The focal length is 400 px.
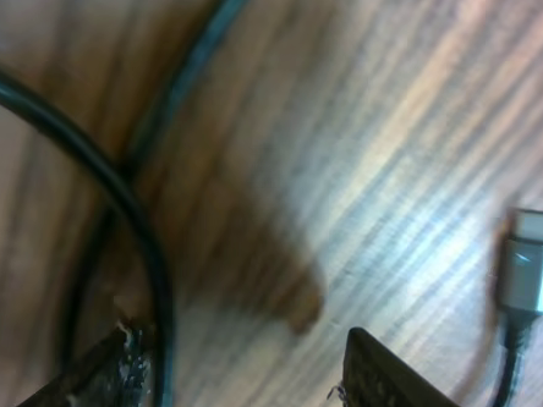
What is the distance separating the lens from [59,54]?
2.70 inches

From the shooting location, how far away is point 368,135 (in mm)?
89

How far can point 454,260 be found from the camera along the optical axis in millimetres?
109

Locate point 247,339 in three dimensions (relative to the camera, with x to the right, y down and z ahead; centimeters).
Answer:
(-0.6, 3.6, 10.4)

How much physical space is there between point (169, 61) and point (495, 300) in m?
0.11

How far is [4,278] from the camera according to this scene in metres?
0.08

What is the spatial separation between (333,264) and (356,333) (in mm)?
18

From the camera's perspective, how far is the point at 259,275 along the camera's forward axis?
0.318 ft

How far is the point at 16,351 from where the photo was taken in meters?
0.09

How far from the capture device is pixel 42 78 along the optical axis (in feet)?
0.23

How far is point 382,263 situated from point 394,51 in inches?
2.01

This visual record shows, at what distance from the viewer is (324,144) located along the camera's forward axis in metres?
0.09

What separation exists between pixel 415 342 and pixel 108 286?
0.09 meters

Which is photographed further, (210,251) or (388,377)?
(210,251)

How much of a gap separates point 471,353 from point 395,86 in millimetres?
89

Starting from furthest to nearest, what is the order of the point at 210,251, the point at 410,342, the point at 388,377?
the point at 410,342 > the point at 210,251 > the point at 388,377

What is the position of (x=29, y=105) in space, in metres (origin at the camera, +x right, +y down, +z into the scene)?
(-0.044, -0.018, 0.070)

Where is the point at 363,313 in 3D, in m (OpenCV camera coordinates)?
(0.025, 0.030, 0.109)

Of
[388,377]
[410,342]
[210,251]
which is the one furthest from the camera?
[410,342]

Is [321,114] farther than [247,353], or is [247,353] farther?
[247,353]

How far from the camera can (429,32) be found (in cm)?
8.3

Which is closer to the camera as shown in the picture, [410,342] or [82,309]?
[82,309]
